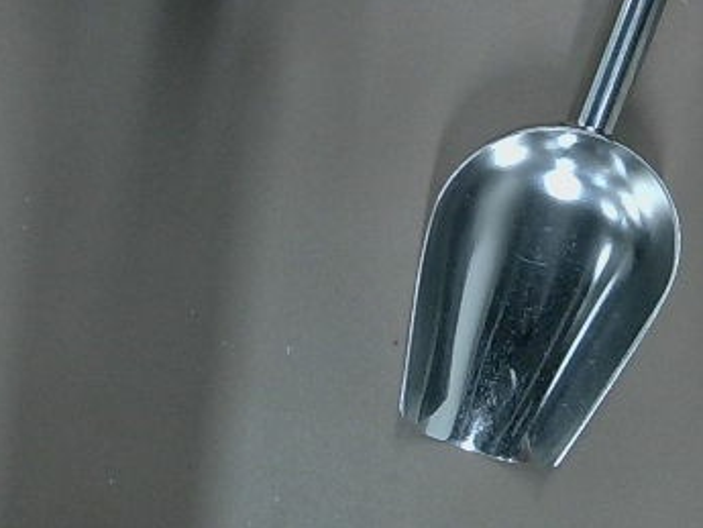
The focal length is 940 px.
I'd like the distance from the camera to pixel (188, 351).
Options: 85.0 cm | 19.7 cm | 40.9 cm | 176.8 cm
40.9 cm
In the actual world, pixel (453, 418) is how far from pixel (188, 351)?
Options: 11.5 cm | 6.3 cm | 21.0 cm | 38.2 cm
11.5 cm
What's the distance to pixel (198, 259) from the camera position?
Options: 40.4 cm | 72.8 cm
40.4 cm
Tell me how far it is between pixel (667, 74) and pixel (269, 7).
Options: 67.5 cm | 27.0 cm | 17.1 cm | 42.7 cm
17.1 cm
How far off is pixel (296, 168) from whoever took this picture?
Options: 39.8 cm | 19.6 cm | 9.6 cm
39.8 cm
Compute the depth of pixel (257, 45) in camera coordinates.
Options: 161.5 cm | 39.2 cm | 19.3 cm | 79.5 cm
39.2 cm
I'd like to know the distance between pixel (198, 259) and pixel (296, 168).
Options: 5.6 cm | 23.6 cm | 9.1 cm | 14.6 cm
5.6 cm
Please report the distance between the lens and pixel (453, 418).
Options: 59.3 cm | 40.0 cm
40.0 cm
